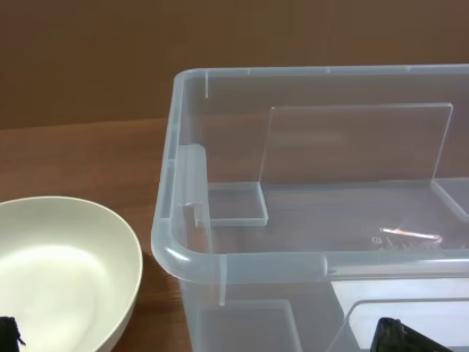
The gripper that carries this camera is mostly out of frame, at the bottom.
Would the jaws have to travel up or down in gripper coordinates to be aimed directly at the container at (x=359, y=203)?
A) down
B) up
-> A) down
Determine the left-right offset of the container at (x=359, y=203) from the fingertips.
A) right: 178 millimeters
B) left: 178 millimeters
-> A) right: 178 millimeters
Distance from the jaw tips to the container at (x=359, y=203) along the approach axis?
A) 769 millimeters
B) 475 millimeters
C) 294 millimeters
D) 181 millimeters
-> C) 294 millimeters
